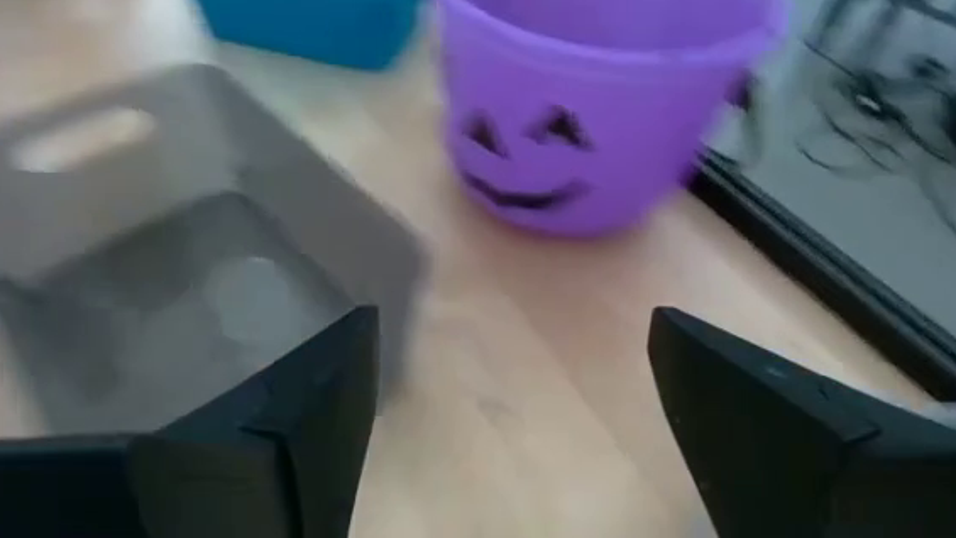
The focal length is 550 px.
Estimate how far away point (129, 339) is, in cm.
26.6
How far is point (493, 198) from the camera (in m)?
0.31
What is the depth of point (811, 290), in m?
0.32
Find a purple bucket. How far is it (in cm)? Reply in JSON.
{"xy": [601, 73], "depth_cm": 21.8}
